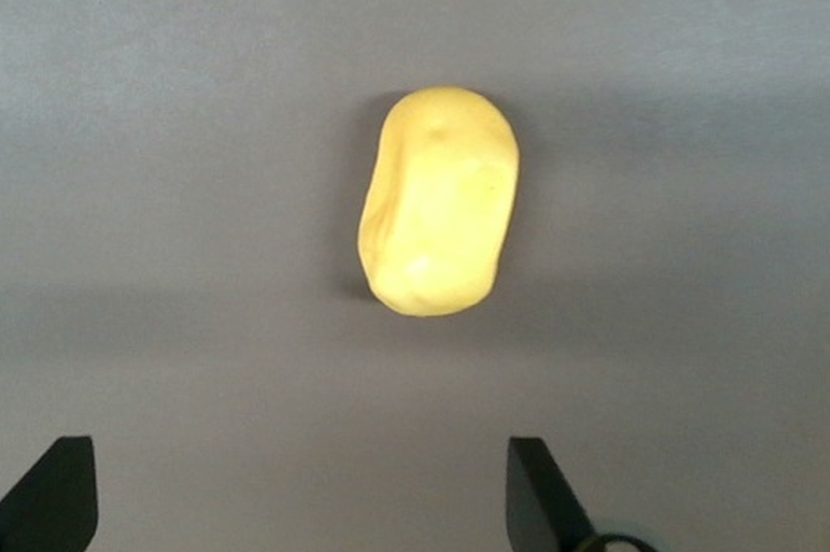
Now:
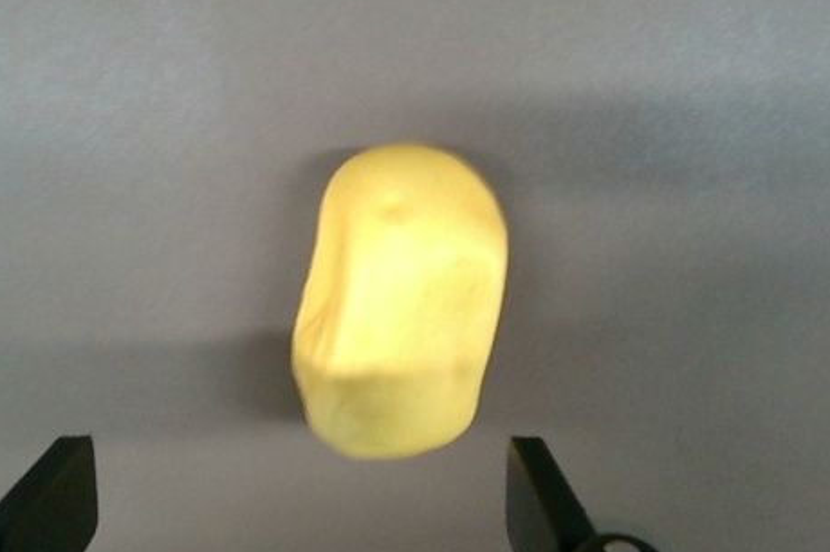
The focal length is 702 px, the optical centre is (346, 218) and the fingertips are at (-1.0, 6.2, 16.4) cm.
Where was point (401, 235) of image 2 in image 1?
[442, 149]
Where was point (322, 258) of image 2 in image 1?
[382, 168]
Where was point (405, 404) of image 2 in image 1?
[443, 272]
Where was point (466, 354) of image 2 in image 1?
[486, 236]
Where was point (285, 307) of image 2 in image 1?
[349, 210]
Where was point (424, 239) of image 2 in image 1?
[459, 151]
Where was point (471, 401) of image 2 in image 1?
[490, 272]
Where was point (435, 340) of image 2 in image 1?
[465, 224]
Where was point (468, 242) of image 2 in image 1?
[489, 154]
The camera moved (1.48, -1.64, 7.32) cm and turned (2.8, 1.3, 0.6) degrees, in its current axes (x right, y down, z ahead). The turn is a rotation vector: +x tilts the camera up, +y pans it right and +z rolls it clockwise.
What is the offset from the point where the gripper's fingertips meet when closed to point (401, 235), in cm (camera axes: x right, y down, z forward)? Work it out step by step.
Match in image 1: (442, 149)
Lens distortion: small
Without the rotation = (442, 149) rotated by (-2.8, -1.3, -0.6) degrees = (425, 183)
Disparity in y = 183 - 235 = -52 px
Pixels from centre = 183 - 218 = -35 px
Depth = (focal length · move down - pixels from centre · move ahead) / disparity = (702 · (-1.64) - (-35) · 7.32) / (-52) = (-1151.28 - (-256.2)) / (-52) = -895.08 / (-52) = 17.2 cm
Right of the camera = (x - centre x) · depth / focal length = (401 - 346) · 17.2 / 702 = 1.3 cm
Down from the camera = (y - centre y) · depth / focal length = (235 - 218) · 17.2 / 702 = 0.4 cm
From the fingertips = (right, down, depth) - fingertips = (1.3, 0.4, 17.2) - (-1.0, 6.2, 16.4) = (2.3, -5.8, 0.8) cm
Between the fingers? no
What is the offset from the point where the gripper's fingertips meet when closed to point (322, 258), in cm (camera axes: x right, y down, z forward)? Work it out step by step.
Match in image 1: (382, 168)
Lens distortion: small
Without the rotation = (382, 168) rotated by (-2.8, -1.3, -0.6) degrees = (366, 202)
Disparity in y = 202 - 258 = -56 px
Pixels from centre = 202 - 218 = -16 px
Depth = (focal length · move down - pixels from centre · move ahead) / disparity = (702 · (-1.64) - (-16) · 7.32) / (-56) = (-1151.28 - (-117.12)) / (-56) = -1034.16 / (-56) = 18.5 cm
Right of the camera = (x - centre x) · depth / focal length = (322 - 346) · 18.5 / 702 = -0.6 cm
Down from the camera = (y - centre y) · depth / focal length = (258 - 218) · 18.5 / 702 = 1.1 cm
From the fingertips = (right, down, depth) - fingertips = (-0.6, 1.1, 18.5) - (-1.0, 6.2, 16.4) = (0.4, -5.1, 2.1) cm
Between the fingers? no
